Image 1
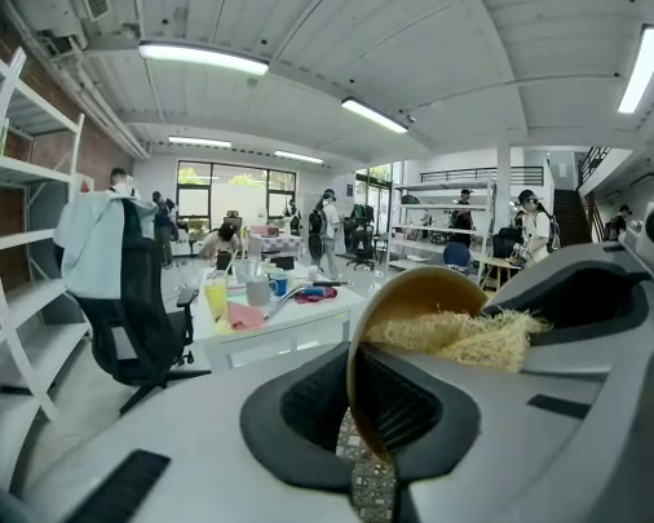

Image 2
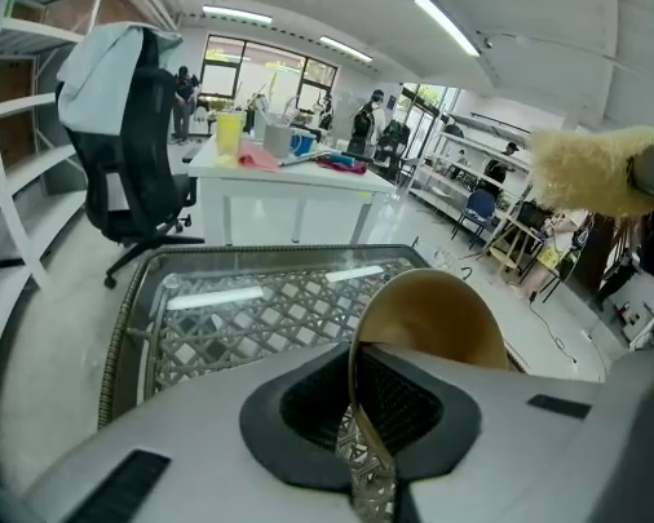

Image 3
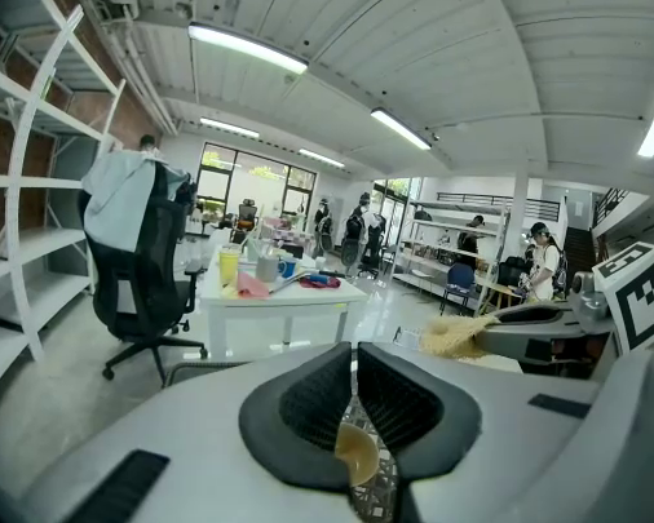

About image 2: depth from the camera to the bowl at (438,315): 0.13 metres.
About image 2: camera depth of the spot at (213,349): 0.23 metres.
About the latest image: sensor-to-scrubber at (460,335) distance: 0.16 metres.
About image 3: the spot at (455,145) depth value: 2.61 metres.
